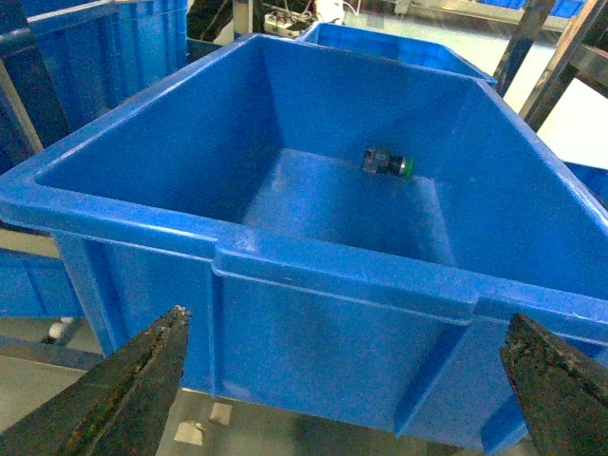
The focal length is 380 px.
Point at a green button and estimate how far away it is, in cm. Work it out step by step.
Pixel: (389, 164)
Opposite edges: (364, 158), (412, 166)
Size in the image = sqrt((412 - 364)^2 + (166 - 158)^2) = 49 px
True size ≈ 7.7 cm
Depth = focal length * true size / size in the image = 380 * 7.7 / 49 = 59.7 cm
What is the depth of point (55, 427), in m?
0.062
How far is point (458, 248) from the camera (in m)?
0.476
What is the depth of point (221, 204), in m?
0.498
